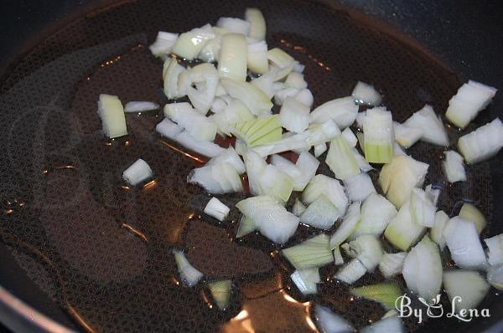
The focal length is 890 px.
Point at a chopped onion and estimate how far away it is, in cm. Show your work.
Position in the image: (302, 139)
Endpoints: (257, 152), (338, 128)
Apparent span = sqrt((338 - 257)**2 + (152 - 128)**2) = 84 px
Real span ~ 3.8 cm
Depth = focal length * real span / apparent span = 890 * 3.8 / 84 = 40.3 cm
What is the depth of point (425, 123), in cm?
41.9
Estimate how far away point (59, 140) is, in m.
0.40
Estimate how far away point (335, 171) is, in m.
0.40
